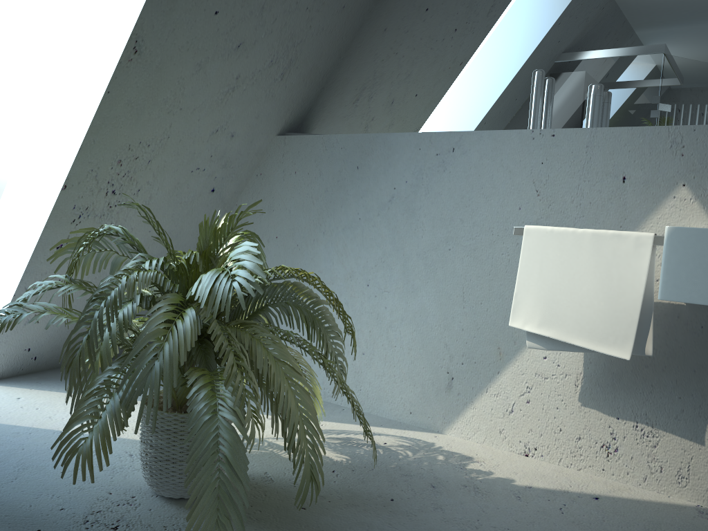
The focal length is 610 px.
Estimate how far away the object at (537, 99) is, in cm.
230.9
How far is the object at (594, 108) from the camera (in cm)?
219.4
